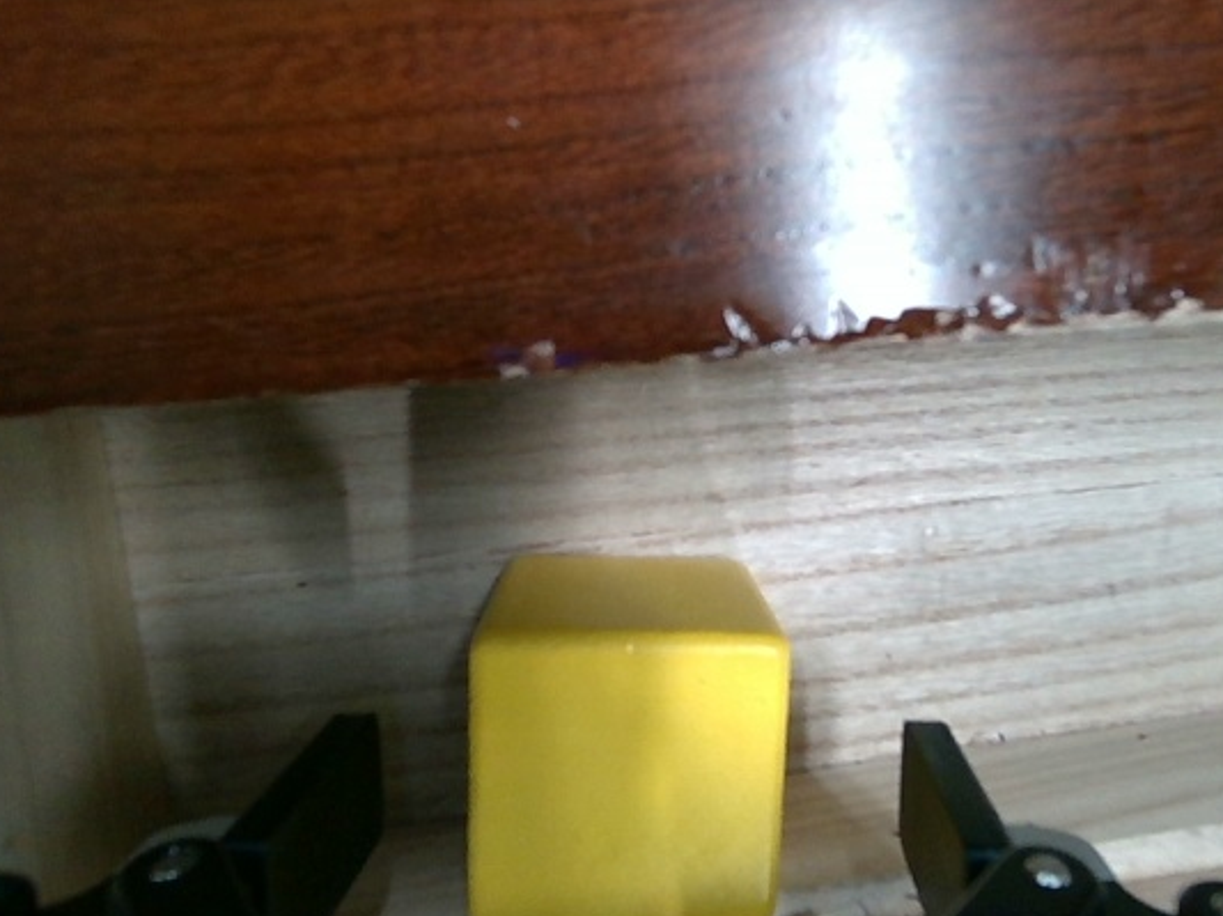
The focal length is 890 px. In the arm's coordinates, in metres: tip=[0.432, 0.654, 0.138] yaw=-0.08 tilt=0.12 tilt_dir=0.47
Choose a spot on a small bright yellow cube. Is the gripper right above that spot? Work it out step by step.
Small bright yellow cube: pixel (627, 747)
Spot straight below the gripper: (649, 742)
Gap right in the picture ≈ -0.004 m
Gap up in the picture ≈ 0.012 m
Picture right, in the arm's axes = (cos(yaw), sin(yaw)) = (cos(-0.08), sin(-0.08)) = (0.997, -0.080)
Picture up, in the arm's axes = (-sin(yaw), cos(yaw)) = (0.080, 0.997)
Move = gap right · picture right + gap up · picture up = -0.004 · (0.997, -0.080) + 0.012 · (0.080, 0.997) = (-0.003, 0.012) m
Goal = tip + move = (0.432, 0.654) + (-0.003, 0.012) = (0.429, 0.666) m
Length of the move = √((-0.003)² + 0.012²) = 0.012 m
Lined up (within 0.02 m)? 0.012 < 0.02, so yes
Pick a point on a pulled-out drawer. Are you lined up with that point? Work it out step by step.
Pulled-out drawer: pixel (1070, 556)
Spot straight below the gripper: (649, 742)
Gap right in the picture ≈ 0.093 m
Gap up in the picture ≈ 0.028 m
Picture right, in the arm's axes = (cos(yaw), sin(yaw)) = (cos(-0.08), sin(-0.08)) = (0.997, -0.080)
Picture up, in the arm's axes = (-sin(yaw), cos(yaw)) = (0.080, 0.997)
Move = gap right · picture right + gap up · picture up = 0.093 · (0.997, -0.080) + 0.028 · (0.080, 0.997) = (0.095, 0.020) m
Goal = tip + move = (0.432, 0.654) + (0.095, 0.020) = (0.527, 0.674) m
Length of the move = √(0.095² + 0.020²) = 0.097 m
Lined up (within 0.02 m)? 0.097 ≥ 0.02, so no
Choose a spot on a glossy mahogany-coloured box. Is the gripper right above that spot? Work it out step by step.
Glossy mahogany-coloured box: pixel (659, 95)
Spot straight below the gripper: (649, 742)
Gap right in the picture ≈ -0.001 m
Gap up in the picture ≈ 0.097 m
Picture right, in the arm's axes = (cos(yaw), sin(yaw)) = (cos(-0.08), sin(-0.08)) = (0.997, -0.080)
Picture up, in the arm's axes = (-sin(yaw), cos(yaw)) = (0.080, 0.997)
Move = gap right · picture right + gap up · picture up = -0.001 · (0.997, -0.080) + 0.097 · (0.080, 0.997) = (0.007, 0.097) m
Goal = tip + move = (0.432, 0.654) + (0.007, 0.097) = (0.439, 0.751) m
Length of the move = √(0.007² + 0.097²) = 0.097 m
Lined up (within 0.02 m)? 0.097 ≥ 0.02, so no
